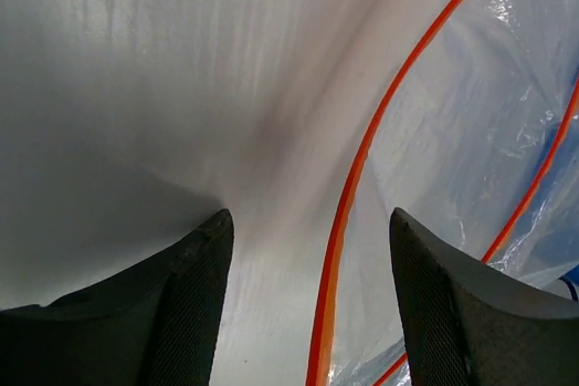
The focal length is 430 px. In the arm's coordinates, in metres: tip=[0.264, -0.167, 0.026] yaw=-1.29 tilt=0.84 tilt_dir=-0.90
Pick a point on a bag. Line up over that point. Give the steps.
Bag: pixel (507, 134)
Going straight down, the gripper lands at: (268, 191)
Offset right in the picture ≈ 0.254 m
Offset up in the picture ≈ -0.082 m, after correcting for the viewing angle (in raw pixels, the point is above the landing spot)
Picture right, in the arm's axes = (cos(yaw), sin(yaw)) = (cos(-1.29), sin(-1.29)) = (0.277, -0.961)
Picture up, in the arm's axes = (-sin(yaw), cos(yaw)) = (0.961, 0.277)
Move = offset right × picture right + offset up × picture up = 0.254 × (0.277, -0.961) + (-0.082) × (0.961, 0.277) = (-0.008, -0.267) m
New position = tip + move = (0.264, -0.167) + (-0.008, -0.267) = (0.256, -0.434) m
Length of the move = √((-0.008)² + (-0.267)²) = 0.267 m
Lined up already (within 0.02 m)? 0.267 ≥ 0.02, so no
